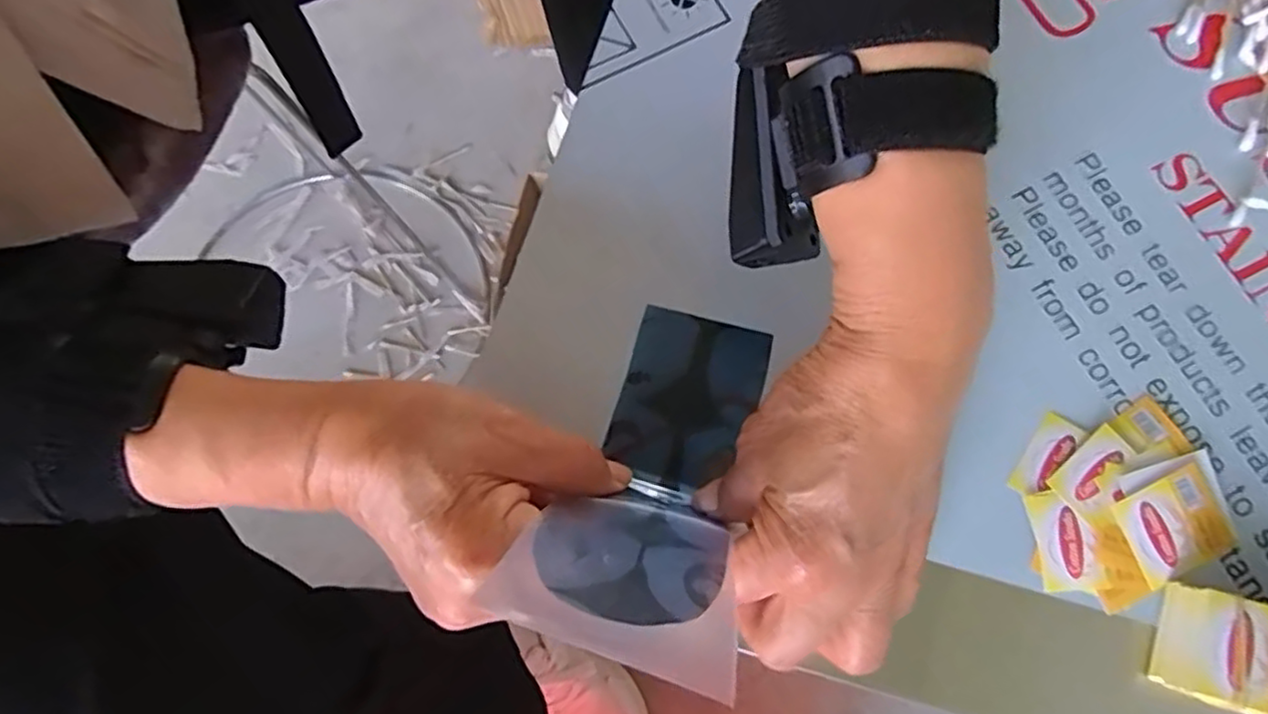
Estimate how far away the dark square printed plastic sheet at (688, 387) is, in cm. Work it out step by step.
Opposite edges: (715, 320), (664, 483)
Real span ≈ 7.6 cm
Span in pixels = √((715 - 664)² + (483 - 320)²) = 171 px
Focal length ≈ 670 px
Distance = focal length × real span / span in pixels = 670 × 7.6 / 171 = 29.8 cm
